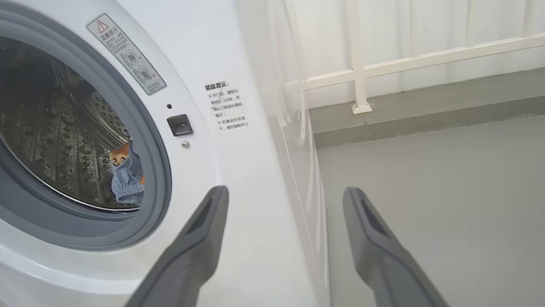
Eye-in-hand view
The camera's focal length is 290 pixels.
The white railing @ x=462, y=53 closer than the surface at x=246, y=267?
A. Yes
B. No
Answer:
B.
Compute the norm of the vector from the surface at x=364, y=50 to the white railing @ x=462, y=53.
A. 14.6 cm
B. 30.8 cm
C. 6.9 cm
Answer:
B.
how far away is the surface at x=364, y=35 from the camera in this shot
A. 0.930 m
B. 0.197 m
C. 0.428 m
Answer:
A.
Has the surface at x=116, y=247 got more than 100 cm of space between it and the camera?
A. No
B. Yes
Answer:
A.
